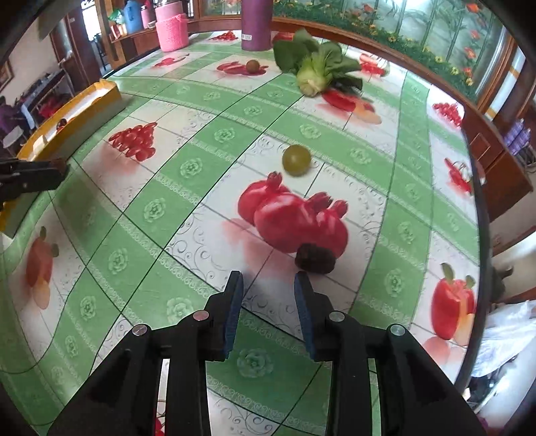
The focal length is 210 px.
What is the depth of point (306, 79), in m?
0.210
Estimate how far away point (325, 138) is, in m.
0.193
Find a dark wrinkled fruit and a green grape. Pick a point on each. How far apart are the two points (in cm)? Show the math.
Dark wrinkled fruit: pixel (315, 257), depth ~ 13.2 cm
Green grape: pixel (295, 159), depth ~ 15.5 cm
Offset across the image ~ 7.3 cm
Depth offset = 15.5 - 13.2 = 2.3 cm
Straight-line distance = sqrt(offset across the image**2 + depth offset**2) = sqrt(7.3**2 + 2.3**2) = 7.7 cm
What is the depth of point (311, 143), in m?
0.188
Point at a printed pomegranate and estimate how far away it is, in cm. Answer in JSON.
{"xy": [295, 221], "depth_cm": 15.1}
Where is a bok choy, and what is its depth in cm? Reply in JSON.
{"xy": [315, 68], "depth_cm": 20.6}
